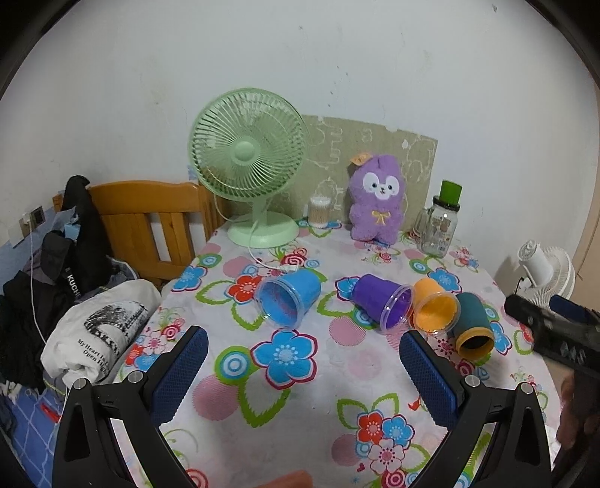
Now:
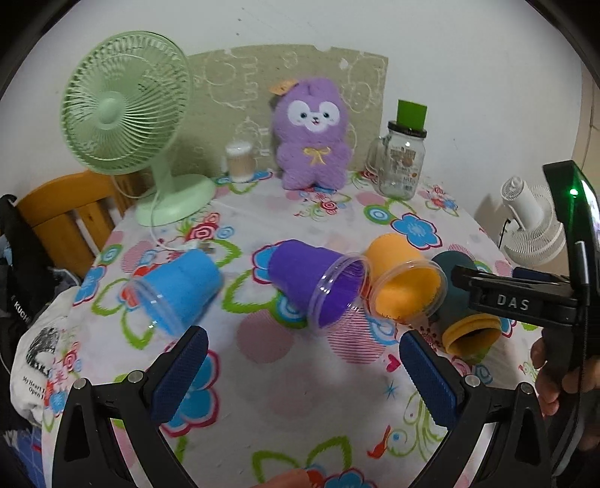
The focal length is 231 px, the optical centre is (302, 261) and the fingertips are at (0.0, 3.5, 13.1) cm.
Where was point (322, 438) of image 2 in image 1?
[381, 393]
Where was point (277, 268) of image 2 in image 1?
[361, 290]
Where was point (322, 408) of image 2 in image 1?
[382, 375]
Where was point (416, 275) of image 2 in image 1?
[442, 304]
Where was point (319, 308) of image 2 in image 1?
[386, 317]
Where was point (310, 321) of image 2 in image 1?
[381, 324]
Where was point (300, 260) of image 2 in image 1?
[374, 286]
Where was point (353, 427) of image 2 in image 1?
[401, 389]
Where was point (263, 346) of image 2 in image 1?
[346, 336]
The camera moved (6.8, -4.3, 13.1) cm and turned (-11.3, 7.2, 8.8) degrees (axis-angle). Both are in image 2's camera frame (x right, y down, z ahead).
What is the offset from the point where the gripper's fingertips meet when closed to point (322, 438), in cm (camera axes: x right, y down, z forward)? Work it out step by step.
Same point in image 1: (381, 393)
Lens distortion: too large to triangulate
Depth by eye ≈ 14.1 cm
Right of the camera ≈ 1.5 cm
Down from the camera ≈ 13.8 cm
Offset = (right, down, depth) − fingertips = (1.5, 13.8, 14.1) − (0.0, 3.5, 13.1) = (1.5, 10.3, 1.0) cm
Between the fingers? no
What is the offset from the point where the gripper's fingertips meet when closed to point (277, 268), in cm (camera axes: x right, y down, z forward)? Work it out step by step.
Same point in image 1: (361, 290)
Lens distortion: small
Without the rotation = (361, 290) rotated by (11.3, -7.2, -8.8) degrees = (331, 237)
Disparity in x = 331 − 277 = 54 px
Pixels from centre = 331 − 302 = 29 px
Depth = (focal length × move right − pixels from centre × move ahead) ÷ disparity = (231 × 6.8 − 29 × 13.1) ÷ 54 = (1570.8 − 379.9) ÷ 54 = 1190.9 ÷ 54 = 22.1 cm
Right of the camera = (x − centre x) × depth ÷ focal length = (277 − 302) × 22.1 ÷ 231 = -2.4 cm
Down from the camera = (y − centre y) × depth ÷ focal length = (268 − 261) × 22.1 ÷ 231 = 0.7 cm
Offset = (right, down, depth) − fingertips = (-2.4, 0.7, 22.1) − (0.0, 3.5, 13.1) = (-2.4, -2.8, 9.0) cm
Between the fingers? no
